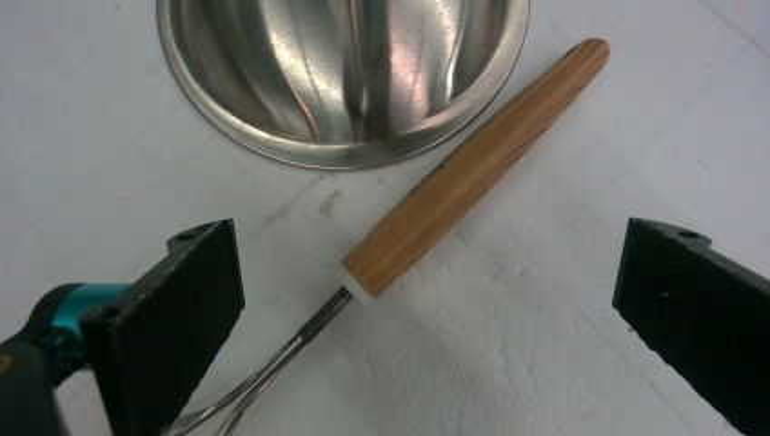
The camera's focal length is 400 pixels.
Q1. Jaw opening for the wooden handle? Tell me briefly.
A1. I'd say 17 mm.

